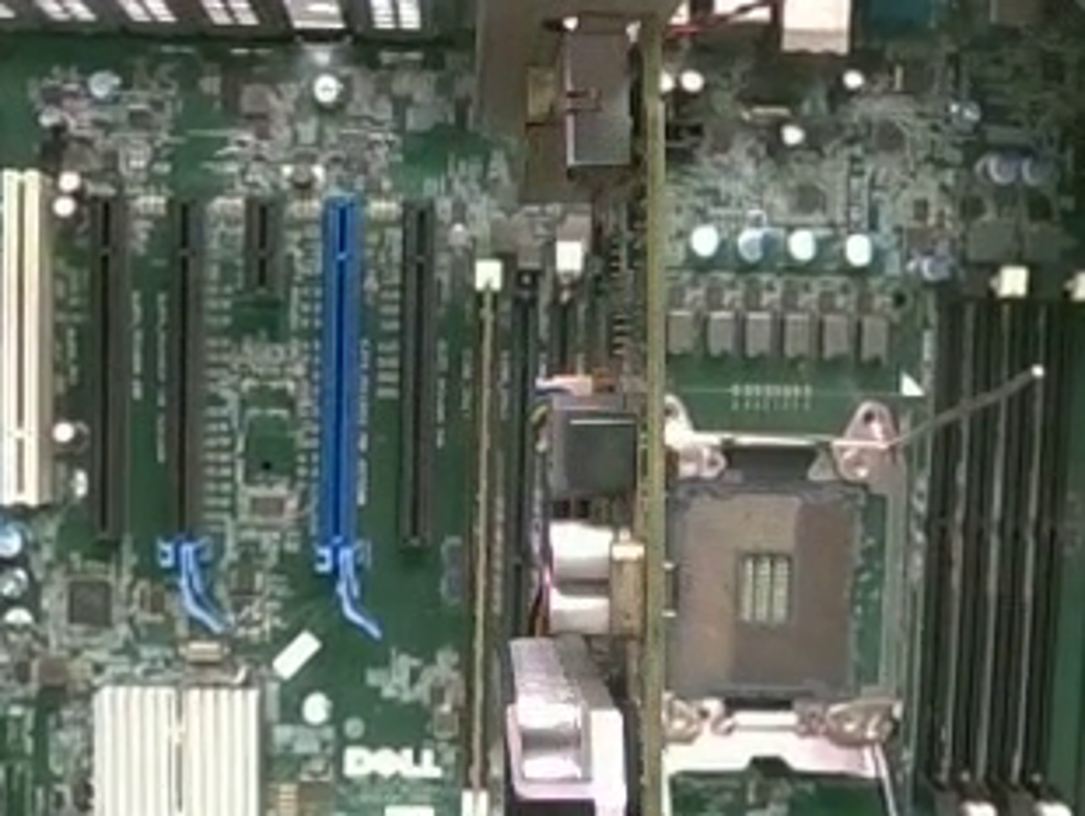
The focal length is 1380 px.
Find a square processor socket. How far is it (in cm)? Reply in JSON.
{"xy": [764, 544], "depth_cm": 37.4}
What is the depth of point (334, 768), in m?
0.38
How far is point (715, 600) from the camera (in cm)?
37.4
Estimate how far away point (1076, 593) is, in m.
0.38
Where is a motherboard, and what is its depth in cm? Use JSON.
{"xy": [243, 316], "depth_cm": 36.7}
